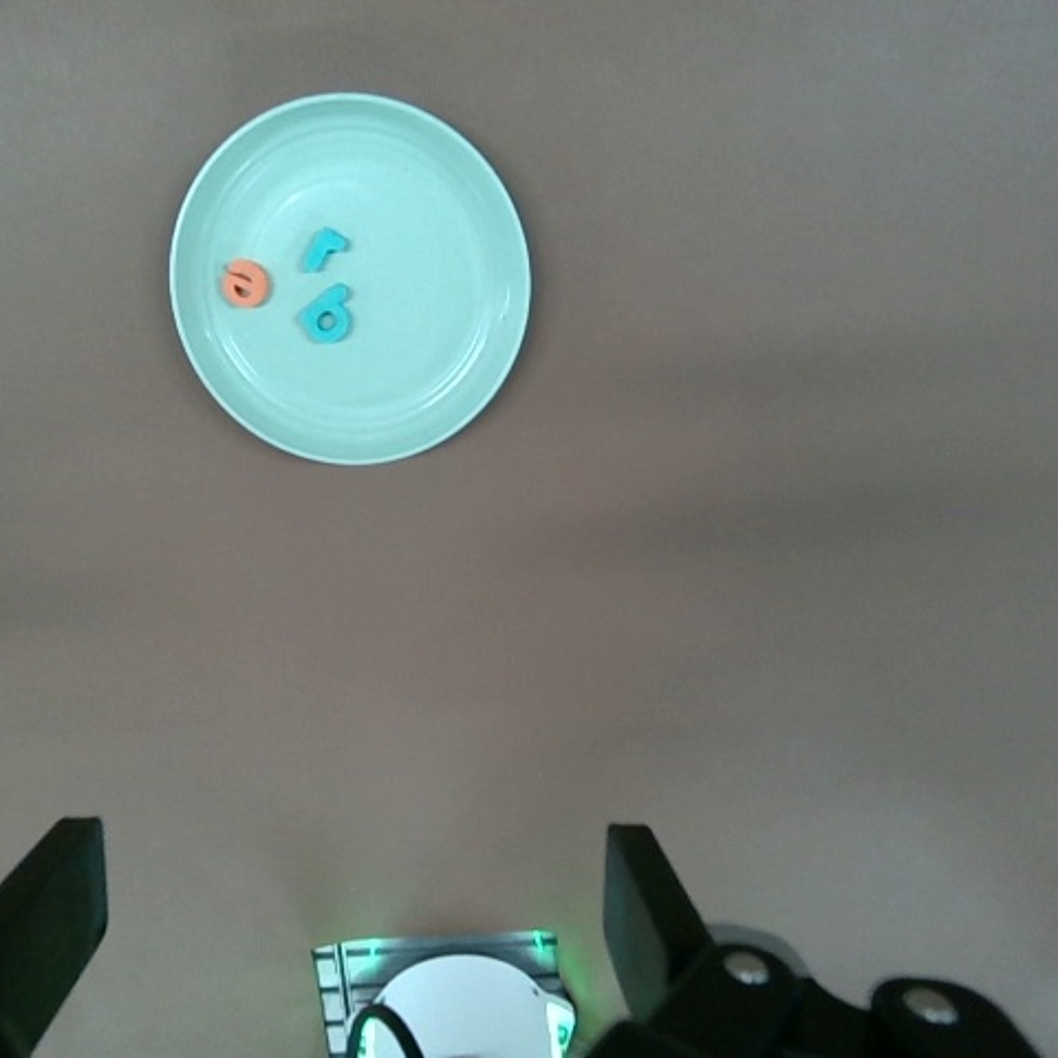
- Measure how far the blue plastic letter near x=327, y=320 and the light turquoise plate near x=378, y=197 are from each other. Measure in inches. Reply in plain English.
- That's roughly 2.9 in.
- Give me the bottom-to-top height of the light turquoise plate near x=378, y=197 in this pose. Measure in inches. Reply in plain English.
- It stands 0.8 in high.
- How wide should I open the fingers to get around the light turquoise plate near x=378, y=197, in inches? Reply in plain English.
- Somewhere near 7.8 in.
